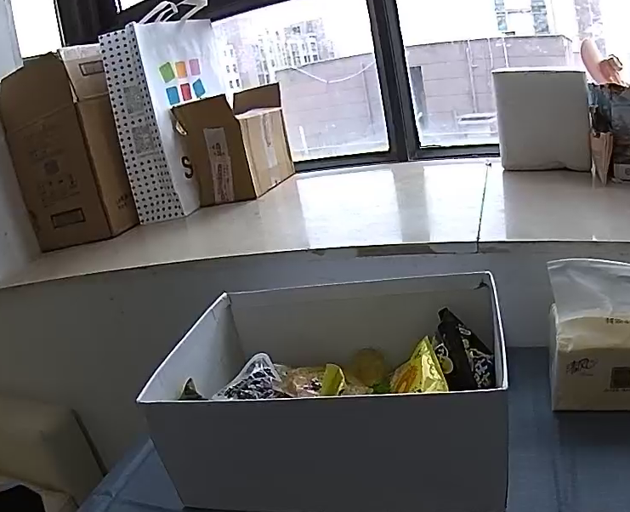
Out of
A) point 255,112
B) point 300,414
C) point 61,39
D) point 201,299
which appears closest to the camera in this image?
point 300,414

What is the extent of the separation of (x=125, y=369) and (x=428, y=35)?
87.7cm

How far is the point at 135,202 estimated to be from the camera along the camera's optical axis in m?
1.003

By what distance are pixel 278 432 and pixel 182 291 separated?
0.394m

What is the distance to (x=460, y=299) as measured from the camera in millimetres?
508

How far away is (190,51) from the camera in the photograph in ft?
3.428

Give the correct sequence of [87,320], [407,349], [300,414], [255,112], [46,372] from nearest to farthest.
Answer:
[300,414] → [407,349] → [87,320] → [46,372] → [255,112]

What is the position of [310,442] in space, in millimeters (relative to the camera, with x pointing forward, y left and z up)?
(362, 4, -134)

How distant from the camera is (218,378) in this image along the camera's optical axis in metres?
0.536

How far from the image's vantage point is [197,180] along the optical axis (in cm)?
101.6

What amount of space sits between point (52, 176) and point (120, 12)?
1.769 ft

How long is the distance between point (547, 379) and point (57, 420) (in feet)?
2.782

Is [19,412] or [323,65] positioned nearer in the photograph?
[19,412]

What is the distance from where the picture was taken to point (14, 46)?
975mm

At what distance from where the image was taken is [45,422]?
86.8cm

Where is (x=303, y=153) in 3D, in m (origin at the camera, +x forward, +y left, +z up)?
(1.210, 0.027, 0.241)

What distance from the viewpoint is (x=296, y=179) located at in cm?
110.8

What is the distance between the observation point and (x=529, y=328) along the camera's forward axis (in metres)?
0.568

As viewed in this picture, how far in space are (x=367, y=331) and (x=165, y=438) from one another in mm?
242

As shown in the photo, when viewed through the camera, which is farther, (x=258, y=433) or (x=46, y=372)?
(x=46, y=372)

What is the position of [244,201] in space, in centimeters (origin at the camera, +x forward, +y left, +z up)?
(98.7, 13.3, 10.5)

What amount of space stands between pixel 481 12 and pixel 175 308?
2.722 ft

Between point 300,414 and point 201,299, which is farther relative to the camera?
point 201,299
